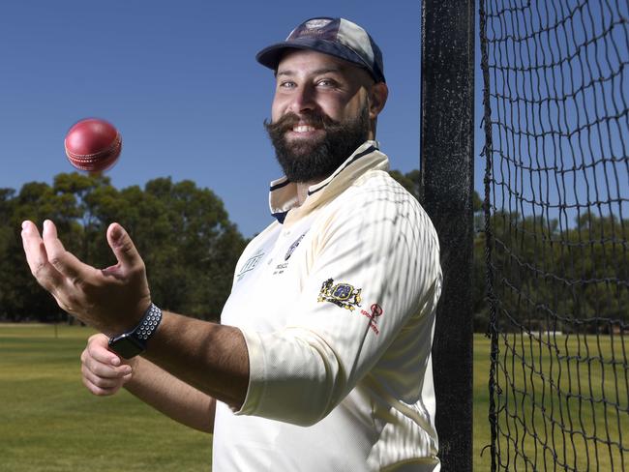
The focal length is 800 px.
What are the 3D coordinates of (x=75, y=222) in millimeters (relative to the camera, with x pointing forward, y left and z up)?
(66125, 19718, 1080)

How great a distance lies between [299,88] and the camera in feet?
8.30

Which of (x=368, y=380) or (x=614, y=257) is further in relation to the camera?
(x=614, y=257)

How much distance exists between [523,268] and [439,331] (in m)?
0.92

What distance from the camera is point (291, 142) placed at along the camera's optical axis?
2.58m

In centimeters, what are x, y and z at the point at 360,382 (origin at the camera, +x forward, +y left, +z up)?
(198, -11, -36)

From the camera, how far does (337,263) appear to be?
5.88ft

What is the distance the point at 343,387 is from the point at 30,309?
242 ft

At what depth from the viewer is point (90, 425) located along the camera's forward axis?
11.4 meters

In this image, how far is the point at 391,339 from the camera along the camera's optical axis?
1814mm

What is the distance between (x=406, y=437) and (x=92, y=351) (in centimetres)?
90

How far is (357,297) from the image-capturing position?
68.7 inches

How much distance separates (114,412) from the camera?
12.6 meters

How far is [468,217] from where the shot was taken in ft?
9.53

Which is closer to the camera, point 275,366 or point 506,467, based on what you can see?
point 275,366

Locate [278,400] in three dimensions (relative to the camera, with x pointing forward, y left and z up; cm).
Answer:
(161, 7, -33)

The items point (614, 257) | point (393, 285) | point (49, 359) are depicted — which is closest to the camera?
point (393, 285)

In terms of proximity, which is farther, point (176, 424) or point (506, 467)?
point (176, 424)

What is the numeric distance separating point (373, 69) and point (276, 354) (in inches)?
51.5

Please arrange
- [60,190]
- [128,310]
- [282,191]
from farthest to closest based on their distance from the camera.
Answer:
[60,190], [282,191], [128,310]

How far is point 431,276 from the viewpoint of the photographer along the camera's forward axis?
200 centimetres

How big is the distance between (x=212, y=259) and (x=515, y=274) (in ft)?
240

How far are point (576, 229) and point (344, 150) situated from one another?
183 cm
